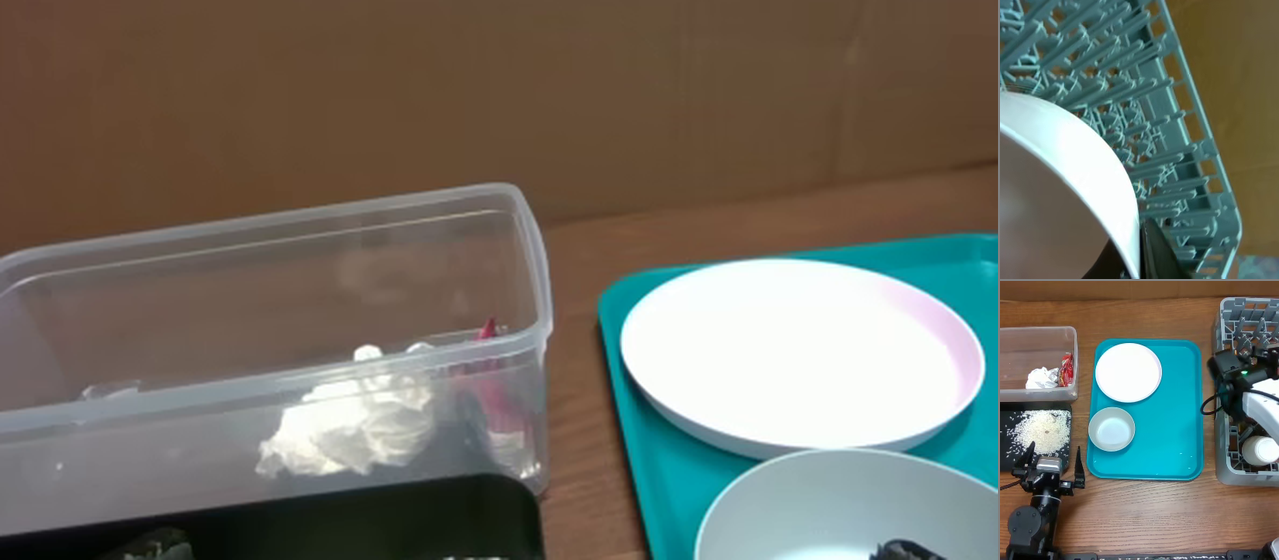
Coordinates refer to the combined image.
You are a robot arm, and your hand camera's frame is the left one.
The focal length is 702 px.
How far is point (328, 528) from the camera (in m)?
0.287
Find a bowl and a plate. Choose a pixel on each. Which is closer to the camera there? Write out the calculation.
Bowl: pixel (816, 556), depth ~ 27.2 cm
Plate: pixel (790, 352), depth ~ 39.9 cm
Depths: 27.2 < 39.9
Closer: bowl
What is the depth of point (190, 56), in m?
0.528
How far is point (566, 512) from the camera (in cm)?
32.0
